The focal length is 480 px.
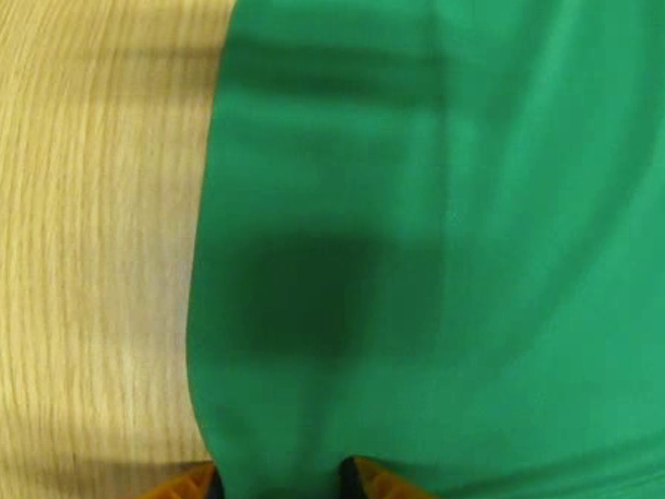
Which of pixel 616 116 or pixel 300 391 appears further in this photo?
pixel 616 116

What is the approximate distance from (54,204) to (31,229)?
0.012m

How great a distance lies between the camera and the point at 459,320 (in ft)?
0.464

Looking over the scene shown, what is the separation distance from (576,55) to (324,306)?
15.2 centimetres

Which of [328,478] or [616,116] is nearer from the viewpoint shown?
[328,478]

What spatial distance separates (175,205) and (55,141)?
5.0 centimetres

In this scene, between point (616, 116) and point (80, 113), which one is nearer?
point (80, 113)

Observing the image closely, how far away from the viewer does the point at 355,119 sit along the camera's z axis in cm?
14.5

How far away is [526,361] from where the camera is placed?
0.142 m

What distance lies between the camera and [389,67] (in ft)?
0.489

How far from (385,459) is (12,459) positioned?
0.125m

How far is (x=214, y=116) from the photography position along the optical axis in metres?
0.141

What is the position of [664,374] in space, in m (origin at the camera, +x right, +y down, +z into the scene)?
(0.134, 0.052, 0.149)

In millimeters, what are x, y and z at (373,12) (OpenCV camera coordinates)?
(16, -97, 151)

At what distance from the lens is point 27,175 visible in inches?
5.13

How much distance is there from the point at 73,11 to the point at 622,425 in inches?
10.70

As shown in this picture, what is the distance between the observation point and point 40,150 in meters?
0.132

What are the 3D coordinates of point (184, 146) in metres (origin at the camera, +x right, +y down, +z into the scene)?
(-0.045, -0.037, 0.138)

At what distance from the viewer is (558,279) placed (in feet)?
0.483

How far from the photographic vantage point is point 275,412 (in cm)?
13.2
